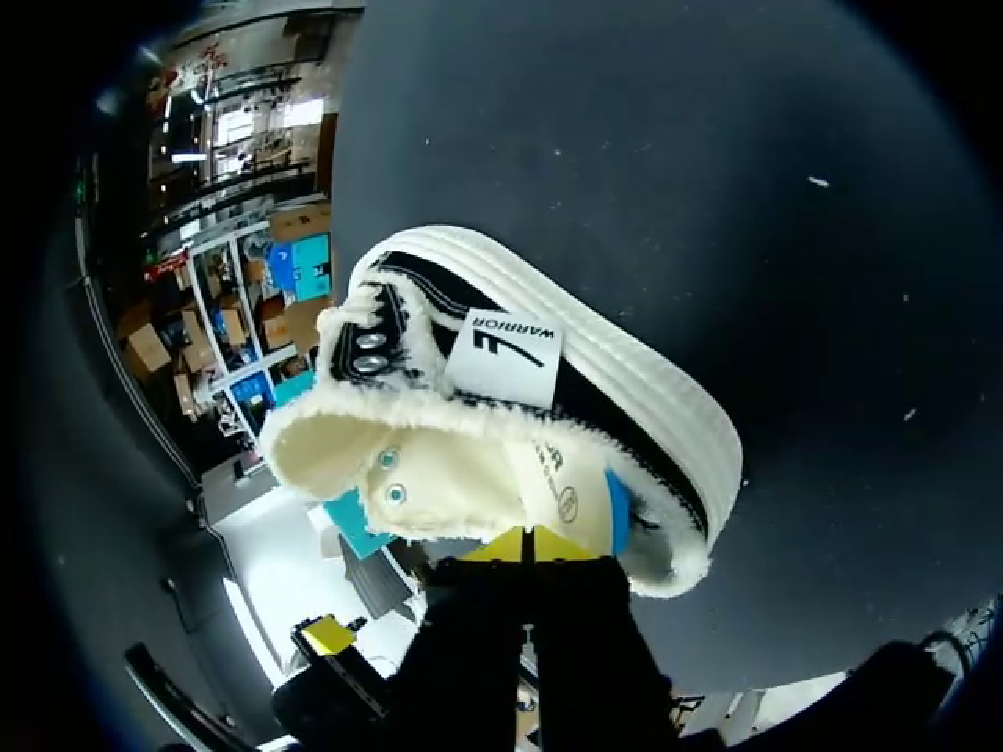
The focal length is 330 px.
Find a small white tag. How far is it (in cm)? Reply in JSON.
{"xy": [506, 356], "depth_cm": 10.5}
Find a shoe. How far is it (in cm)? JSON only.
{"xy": [447, 461], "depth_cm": 14.7}
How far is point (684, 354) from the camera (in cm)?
11.2
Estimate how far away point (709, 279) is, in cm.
9.4
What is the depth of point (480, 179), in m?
0.147
